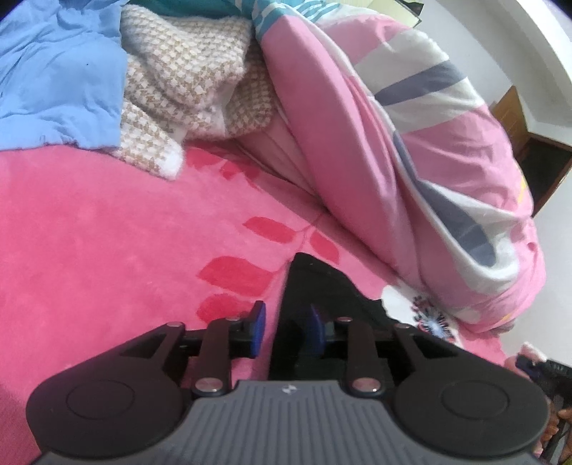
<question>Distance from camera to the pink leaf-patterned bedspread located at [107, 233]: does it exceed 0.06 m?</question>
<answer>Yes</answer>
<question>Judging from the image, how far is the point at [66, 181] from the bulky pink quilt located at [357, 142]? Reply in plain English.</question>
<answer>The distance is about 0.278 m.</answer>
<question>Which has the larger distance to the camera, the bulky pink quilt located at [357, 142] or the beige houndstooth garment located at [186, 72]? Reply in plain English.</question>
<answer>The bulky pink quilt is the farther one.</answer>
<question>Roughly how far is the point at [477, 254] from the pink leaf-patterned bedspread located at [107, 233] in the actual scene? Reply in plain English.</question>
<answer>Close to 0.434 m.</answer>
<question>How far would I have to move to get from the beige houndstooth garment located at [186, 72] to the black garment located at [321, 282] in a straight line? Reply in plain English.</question>
<answer>They're about 0.238 m apart.</answer>
<question>Give the depth of the black garment located at [321, 282] relative to the camera. Reply in plain English.</question>
<answer>Around 0.215 m.</answer>
